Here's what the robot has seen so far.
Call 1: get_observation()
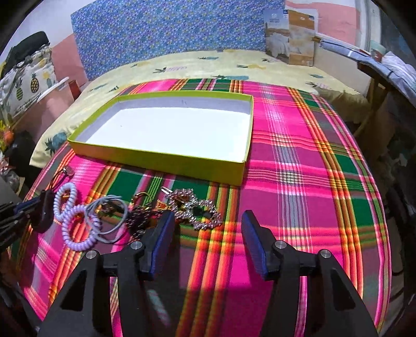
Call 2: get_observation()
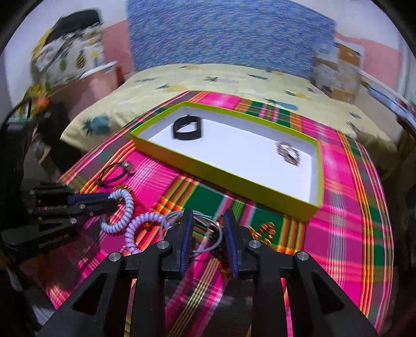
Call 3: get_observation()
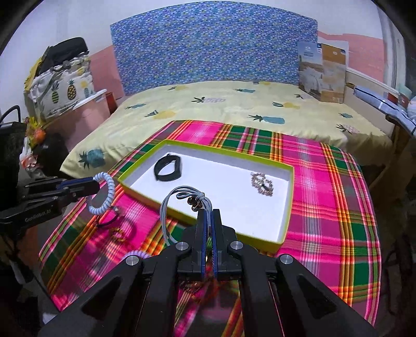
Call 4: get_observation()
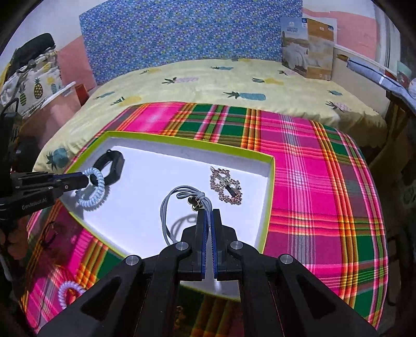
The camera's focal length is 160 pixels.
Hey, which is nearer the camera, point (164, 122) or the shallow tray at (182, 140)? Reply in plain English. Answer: The shallow tray at (182, 140) is closer.
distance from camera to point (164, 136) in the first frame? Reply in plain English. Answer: Depth: 21.4 centimetres.
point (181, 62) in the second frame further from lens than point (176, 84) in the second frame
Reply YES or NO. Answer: YES
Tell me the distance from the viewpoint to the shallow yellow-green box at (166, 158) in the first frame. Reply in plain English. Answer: Depth: 14.9 centimetres.
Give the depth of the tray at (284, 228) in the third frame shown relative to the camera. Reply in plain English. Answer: 17.4 centimetres.
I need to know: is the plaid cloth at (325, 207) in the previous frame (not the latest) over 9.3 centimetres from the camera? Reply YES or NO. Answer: YES
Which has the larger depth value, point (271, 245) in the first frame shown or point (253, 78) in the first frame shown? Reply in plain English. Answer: Looks like point (253, 78) in the first frame shown.
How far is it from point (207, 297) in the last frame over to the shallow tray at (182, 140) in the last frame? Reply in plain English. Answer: Roughly 18.4 centimetres.
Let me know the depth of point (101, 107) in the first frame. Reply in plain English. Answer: The depth is 25.0 centimetres.
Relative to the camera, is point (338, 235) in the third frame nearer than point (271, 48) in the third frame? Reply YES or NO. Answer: YES
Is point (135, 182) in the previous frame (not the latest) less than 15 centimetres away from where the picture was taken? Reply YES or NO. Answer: NO
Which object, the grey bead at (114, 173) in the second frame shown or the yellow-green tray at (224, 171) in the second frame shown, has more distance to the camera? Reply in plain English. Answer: Farther: the grey bead
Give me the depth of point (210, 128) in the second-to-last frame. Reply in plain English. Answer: 44.3 centimetres, roughly.
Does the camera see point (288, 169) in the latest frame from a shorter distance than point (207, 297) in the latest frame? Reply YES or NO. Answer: NO
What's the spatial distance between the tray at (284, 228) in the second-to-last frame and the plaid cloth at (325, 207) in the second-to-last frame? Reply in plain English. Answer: I get 11.3 centimetres.
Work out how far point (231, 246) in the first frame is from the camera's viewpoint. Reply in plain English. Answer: Roughly 11.9 centimetres from the viewpoint.
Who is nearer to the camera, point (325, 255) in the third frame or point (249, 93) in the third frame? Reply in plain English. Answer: Going with point (325, 255) in the third frame.
